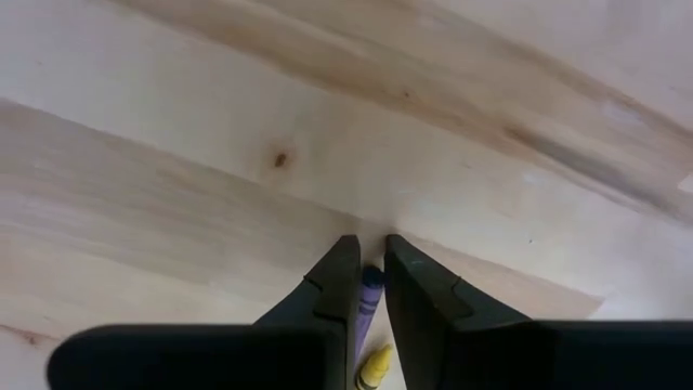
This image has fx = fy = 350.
1. Side offset from my fingertips to the purple crayon located at (369, 291)?
left: 3 mm
2. from the fingertips, is the yellow crayon located at (375, 367) under 36 mm away
A: No B: Yes
A: No
